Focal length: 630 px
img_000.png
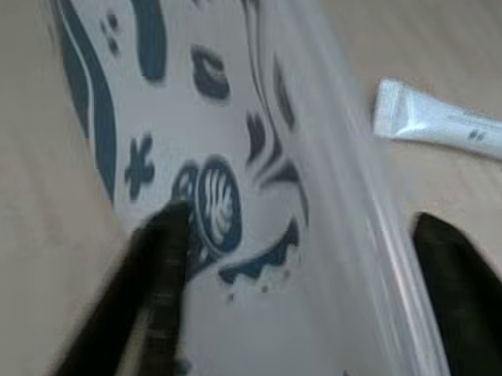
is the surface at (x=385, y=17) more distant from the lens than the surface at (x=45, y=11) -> yes
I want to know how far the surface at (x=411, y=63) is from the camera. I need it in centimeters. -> 24.5
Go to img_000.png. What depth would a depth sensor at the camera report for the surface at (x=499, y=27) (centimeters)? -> 28.1
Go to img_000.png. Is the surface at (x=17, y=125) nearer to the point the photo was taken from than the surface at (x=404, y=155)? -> yes
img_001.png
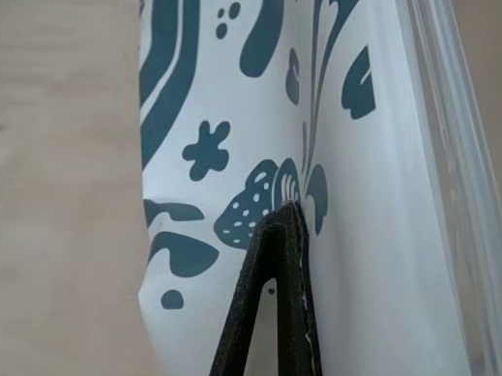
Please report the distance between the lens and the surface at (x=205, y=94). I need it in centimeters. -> 17.6
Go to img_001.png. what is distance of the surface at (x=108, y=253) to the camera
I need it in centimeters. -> 24.2
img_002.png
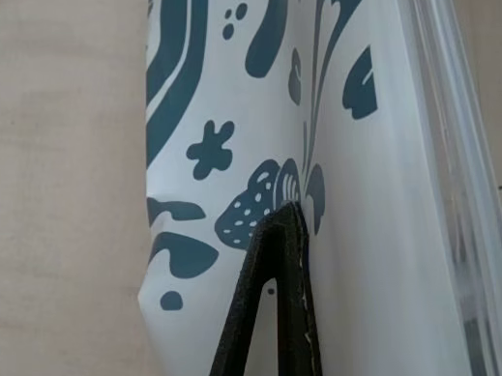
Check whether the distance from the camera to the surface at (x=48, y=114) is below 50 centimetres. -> yes
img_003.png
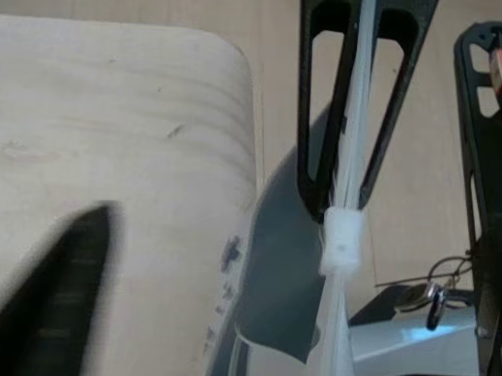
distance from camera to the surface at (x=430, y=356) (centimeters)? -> 79.2
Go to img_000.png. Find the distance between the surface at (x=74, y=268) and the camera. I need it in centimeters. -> 14.8
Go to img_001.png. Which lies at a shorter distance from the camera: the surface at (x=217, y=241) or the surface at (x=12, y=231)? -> surface at (x=217, y=241)
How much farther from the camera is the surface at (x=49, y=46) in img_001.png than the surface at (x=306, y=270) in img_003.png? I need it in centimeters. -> 14.9
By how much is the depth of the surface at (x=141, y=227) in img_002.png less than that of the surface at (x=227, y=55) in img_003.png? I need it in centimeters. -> 13.5
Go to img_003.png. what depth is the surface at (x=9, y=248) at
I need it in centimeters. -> 26.7
